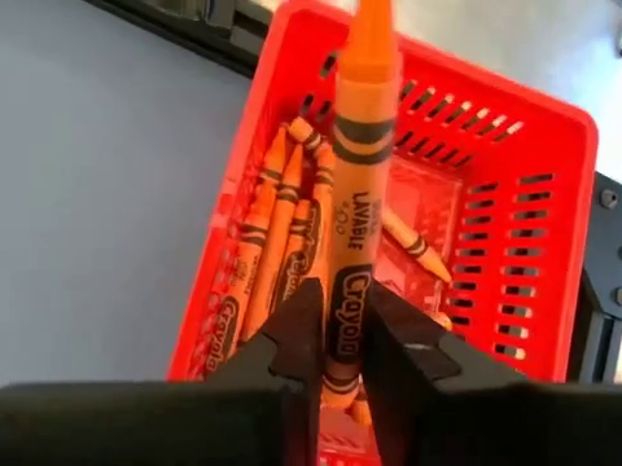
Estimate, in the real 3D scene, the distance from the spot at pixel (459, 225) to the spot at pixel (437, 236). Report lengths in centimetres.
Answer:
I'd say 1.1 centimetres.
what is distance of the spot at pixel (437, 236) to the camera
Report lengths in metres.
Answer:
I'd estimate 0.186 metres.
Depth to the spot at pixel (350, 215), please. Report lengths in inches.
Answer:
Roughly 2.9 inches.
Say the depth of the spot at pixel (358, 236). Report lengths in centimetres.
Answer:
Roughly 7.5 centimetres from the viewpoint.
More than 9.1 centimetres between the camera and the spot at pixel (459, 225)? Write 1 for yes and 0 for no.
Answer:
1
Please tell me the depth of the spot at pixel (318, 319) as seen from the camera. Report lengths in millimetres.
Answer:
It's about 81 millimetres away.
